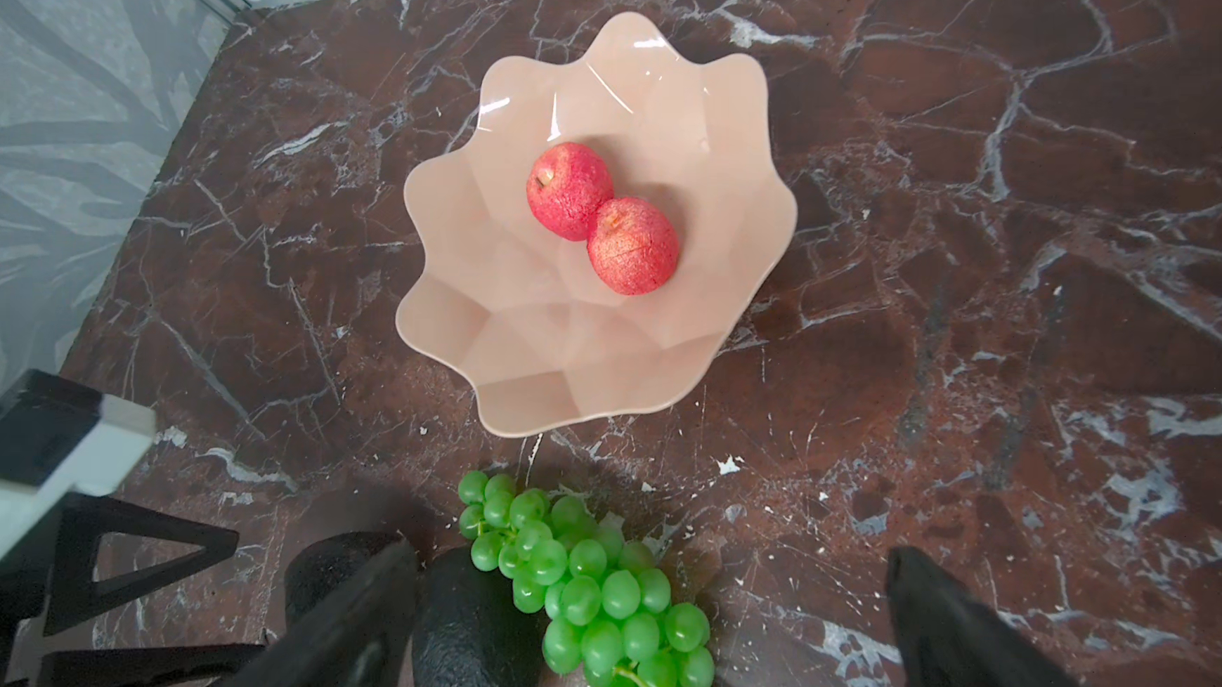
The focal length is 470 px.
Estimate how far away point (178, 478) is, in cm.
39.9
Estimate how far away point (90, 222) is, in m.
0.553
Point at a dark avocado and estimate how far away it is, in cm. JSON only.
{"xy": [476, 639], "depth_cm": 23.6}
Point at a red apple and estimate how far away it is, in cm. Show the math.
Pixel: (631, 241)
Endpoints: (609, 200), (654, 290)
Apparent size = √((654 − 609)² + (290 − 200)²) = 101 px
Real size ≈ 5.8 cm
Distance from the camera = focal length × real size / apparent size = 470 × 5.8 / 101 = 27.0 cm
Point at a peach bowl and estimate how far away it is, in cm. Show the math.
Pixel: (566, 352)
Endpoints: (477, 395), (694, 64)
Apparent size = √((694 − 477)² + (395 − 64)²) = 396 px
Real size ≈ 23.4 cm
Distance from the camera = focal length × real size / apparent size = 470 × 23.4 / 396 = 27.8 cm
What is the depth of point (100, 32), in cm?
54.8
